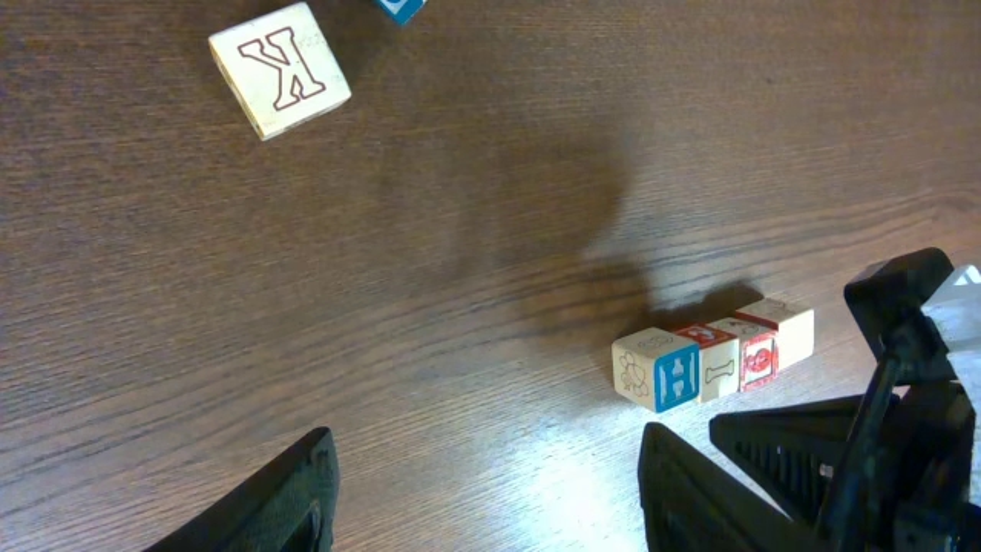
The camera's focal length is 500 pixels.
If the centre marker had to be moved to sit on the bird cube at <655, 354>, should the marker go right or left?

right

After the wrist spins the camera 180 degrees about its viewing axis, where does the bird cube at <655, 354> appear, left or right?

left

